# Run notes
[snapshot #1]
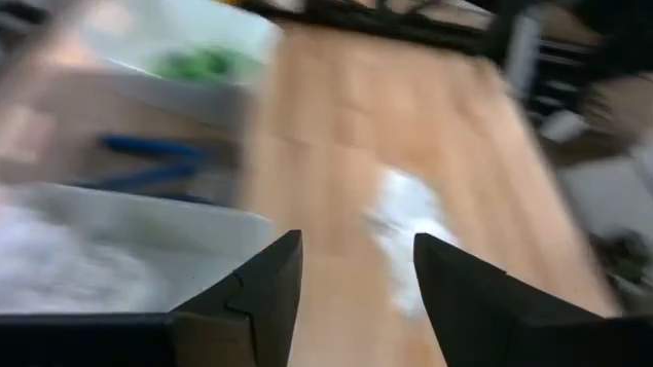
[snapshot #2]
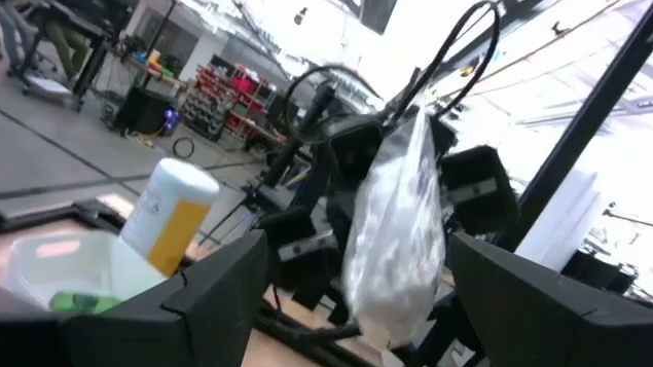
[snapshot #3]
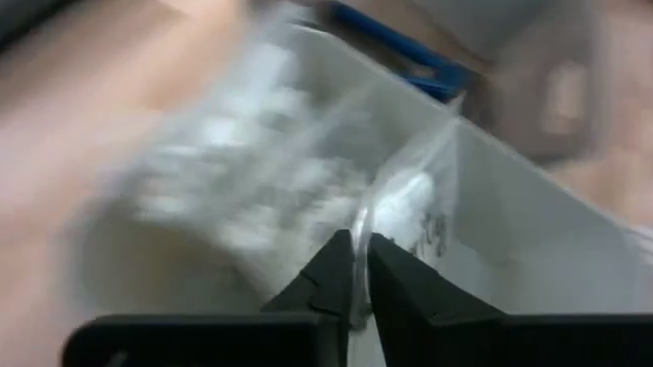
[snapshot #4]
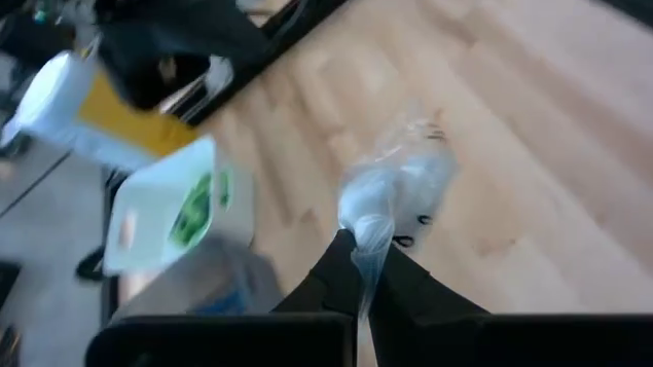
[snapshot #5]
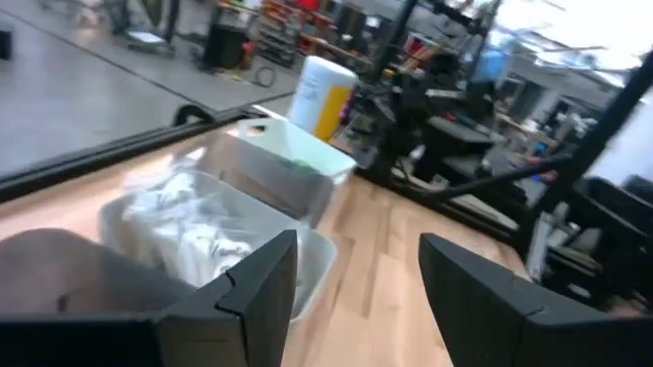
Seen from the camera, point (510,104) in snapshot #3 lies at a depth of 24.7 cm.
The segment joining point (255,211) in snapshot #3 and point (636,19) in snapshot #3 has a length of 50.7 cm.
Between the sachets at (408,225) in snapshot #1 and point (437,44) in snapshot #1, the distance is 40.8 cm.
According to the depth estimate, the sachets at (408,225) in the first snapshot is 37.4 cm from the camera.
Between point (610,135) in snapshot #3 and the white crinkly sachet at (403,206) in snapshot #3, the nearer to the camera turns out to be the white crinkly sachet at (403,206) in snapshot #3.
